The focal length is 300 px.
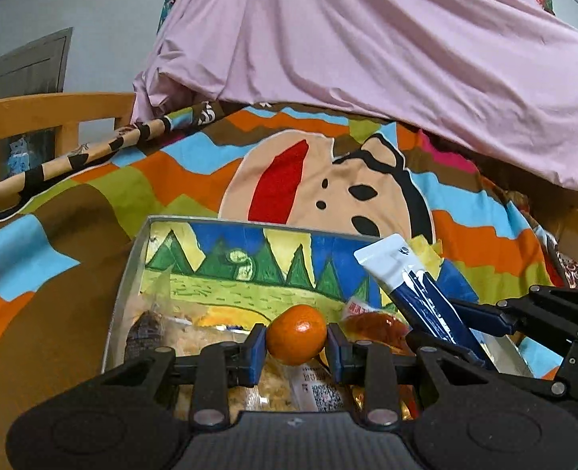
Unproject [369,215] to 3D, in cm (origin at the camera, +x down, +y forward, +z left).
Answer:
(-3.0, 41.9, -11.6)

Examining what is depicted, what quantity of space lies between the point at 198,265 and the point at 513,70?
0.761 m

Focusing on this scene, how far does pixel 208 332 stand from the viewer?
6.45 inches

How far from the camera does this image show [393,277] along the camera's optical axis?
0.189 metres

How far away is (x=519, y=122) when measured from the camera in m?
0.481

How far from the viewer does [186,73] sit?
57.4 centimetres

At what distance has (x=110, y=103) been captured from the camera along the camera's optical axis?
1.619 feet

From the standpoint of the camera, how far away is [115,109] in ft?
1.700

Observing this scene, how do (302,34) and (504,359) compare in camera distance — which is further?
(302,34)

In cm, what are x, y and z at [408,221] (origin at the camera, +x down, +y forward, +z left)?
(-2.3, 43.0, -18.3)

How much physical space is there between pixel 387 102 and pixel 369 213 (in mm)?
320

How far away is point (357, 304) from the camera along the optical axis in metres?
0.281

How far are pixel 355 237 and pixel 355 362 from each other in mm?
262

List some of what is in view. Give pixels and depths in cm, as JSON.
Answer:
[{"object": "tangerine", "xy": [296, 334], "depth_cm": 13.5}, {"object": "crowded snack box", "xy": [134, 262], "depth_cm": 22.4}]

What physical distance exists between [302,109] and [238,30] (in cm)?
34.5

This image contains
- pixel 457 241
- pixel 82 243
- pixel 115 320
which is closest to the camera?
pixel 115 320

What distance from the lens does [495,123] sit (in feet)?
1.682

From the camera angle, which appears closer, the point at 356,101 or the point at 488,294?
the point at 488,294
